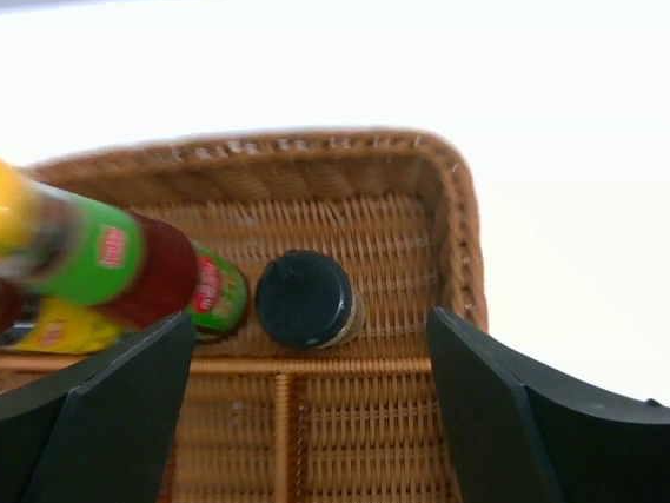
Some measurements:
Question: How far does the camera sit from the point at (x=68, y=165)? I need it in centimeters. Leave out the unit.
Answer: 28.0

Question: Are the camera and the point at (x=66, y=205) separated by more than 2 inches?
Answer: yes

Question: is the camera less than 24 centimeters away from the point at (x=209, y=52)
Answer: no

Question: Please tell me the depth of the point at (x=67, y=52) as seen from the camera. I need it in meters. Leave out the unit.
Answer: 0.378

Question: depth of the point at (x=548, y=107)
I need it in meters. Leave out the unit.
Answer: 0.312

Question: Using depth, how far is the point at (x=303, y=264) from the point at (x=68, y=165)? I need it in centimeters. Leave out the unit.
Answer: 18.5

